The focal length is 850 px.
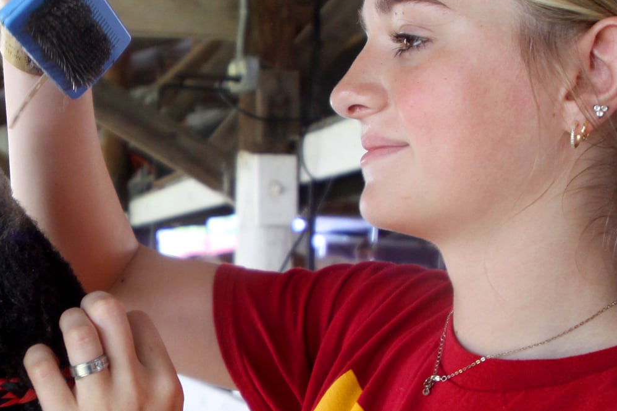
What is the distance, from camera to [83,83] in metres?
0.81

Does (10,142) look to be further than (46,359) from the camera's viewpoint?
Yes

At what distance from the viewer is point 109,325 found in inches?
26.9

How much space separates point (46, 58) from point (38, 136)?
0.34m

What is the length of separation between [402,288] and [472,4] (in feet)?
1.51

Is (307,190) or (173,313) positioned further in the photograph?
(307,190)

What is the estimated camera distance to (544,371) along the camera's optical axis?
0.85 metres

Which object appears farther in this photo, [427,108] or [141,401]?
[427,108]

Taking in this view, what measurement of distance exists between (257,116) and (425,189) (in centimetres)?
241

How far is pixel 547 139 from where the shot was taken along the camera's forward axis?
94cm

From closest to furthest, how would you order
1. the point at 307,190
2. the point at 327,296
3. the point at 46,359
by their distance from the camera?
the point at 46,359 → the point at 327,296 → the point at 307,190

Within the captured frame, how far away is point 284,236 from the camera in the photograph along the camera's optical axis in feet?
10.8

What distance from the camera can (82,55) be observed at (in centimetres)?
78

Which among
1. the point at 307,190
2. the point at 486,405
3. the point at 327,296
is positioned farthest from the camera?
the point at 307,190

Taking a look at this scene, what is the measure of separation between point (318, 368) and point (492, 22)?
516 millimetres

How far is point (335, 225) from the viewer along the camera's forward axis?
779cm

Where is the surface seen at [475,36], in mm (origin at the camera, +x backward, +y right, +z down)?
(-918, 165, -172)

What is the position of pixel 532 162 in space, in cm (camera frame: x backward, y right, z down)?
(-93, 23, -4)

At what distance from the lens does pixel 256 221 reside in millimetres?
3270

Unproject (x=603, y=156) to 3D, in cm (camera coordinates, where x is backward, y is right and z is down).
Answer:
(-97, 31, -5)

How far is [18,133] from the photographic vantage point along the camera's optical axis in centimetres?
105

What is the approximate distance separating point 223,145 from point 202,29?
765mm

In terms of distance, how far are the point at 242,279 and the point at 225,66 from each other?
571 centimetres
